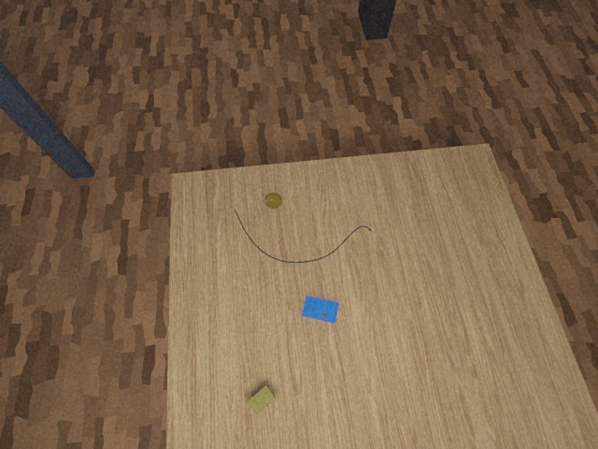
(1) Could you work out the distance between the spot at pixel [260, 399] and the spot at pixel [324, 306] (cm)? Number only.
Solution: 26.7
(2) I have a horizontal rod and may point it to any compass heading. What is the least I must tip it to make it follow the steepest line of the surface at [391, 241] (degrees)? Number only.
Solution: 0
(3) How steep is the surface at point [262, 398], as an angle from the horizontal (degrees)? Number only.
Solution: 0
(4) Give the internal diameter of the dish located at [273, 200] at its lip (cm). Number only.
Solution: 4.9
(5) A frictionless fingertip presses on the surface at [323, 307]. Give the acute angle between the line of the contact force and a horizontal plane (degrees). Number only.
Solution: 90
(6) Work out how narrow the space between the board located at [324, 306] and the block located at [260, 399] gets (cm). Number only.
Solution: 18.2
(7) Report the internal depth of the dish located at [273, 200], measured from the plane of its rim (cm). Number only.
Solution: 0.8
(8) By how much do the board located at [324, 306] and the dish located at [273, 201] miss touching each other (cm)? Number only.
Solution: 26.5
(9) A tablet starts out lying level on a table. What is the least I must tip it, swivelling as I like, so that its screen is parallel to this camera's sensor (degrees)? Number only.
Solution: 25
